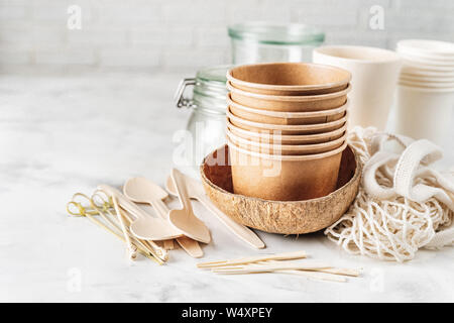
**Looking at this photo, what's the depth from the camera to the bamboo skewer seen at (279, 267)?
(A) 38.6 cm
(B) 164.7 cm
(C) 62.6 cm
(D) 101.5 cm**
(C)

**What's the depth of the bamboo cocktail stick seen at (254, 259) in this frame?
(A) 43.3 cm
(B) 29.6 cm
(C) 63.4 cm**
(C)

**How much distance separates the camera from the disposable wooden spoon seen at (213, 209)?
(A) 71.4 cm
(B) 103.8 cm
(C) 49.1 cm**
(A)

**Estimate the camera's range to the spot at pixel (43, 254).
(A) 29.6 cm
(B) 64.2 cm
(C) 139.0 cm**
(B)

